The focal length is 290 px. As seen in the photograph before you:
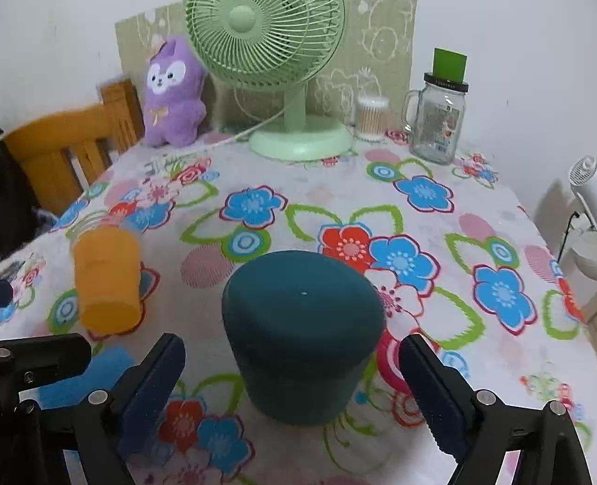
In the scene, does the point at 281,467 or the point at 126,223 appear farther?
the point at 126,223

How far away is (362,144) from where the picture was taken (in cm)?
45.7

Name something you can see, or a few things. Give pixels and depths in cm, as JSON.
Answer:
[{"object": "flowered tablecloth", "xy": [424, 275], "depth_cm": 24.5}, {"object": "purple plush toy", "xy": [172, 94], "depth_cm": 41.9}, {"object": "cotton swab box", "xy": [370, 112], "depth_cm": 43.5}, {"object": "green desk fan", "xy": [279, 57], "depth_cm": 28.1}, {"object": "dark teal cup", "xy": [302, 336], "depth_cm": 9.0}, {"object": "green lid", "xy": [450, 65], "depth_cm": 31.5}]

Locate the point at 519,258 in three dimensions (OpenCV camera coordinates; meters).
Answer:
(0.257, 0.014, 0.259)

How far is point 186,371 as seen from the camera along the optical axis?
0.18 m

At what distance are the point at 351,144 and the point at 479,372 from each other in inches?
15.07

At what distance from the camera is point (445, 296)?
0.23m

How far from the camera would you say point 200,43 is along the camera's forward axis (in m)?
0.29

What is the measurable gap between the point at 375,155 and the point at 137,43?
534 millimetres

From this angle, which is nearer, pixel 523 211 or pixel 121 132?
pixel 523 211

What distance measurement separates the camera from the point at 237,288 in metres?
0.10

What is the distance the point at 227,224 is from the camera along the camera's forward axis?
0.990 feet

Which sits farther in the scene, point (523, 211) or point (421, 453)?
point (523, 211)

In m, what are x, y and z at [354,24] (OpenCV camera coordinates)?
(0.102, -0.390, 0.395)

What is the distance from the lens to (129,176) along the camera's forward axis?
0.41m

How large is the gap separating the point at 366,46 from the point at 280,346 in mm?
529

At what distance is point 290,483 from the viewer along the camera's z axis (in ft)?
0.41

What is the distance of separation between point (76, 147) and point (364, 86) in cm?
70.1
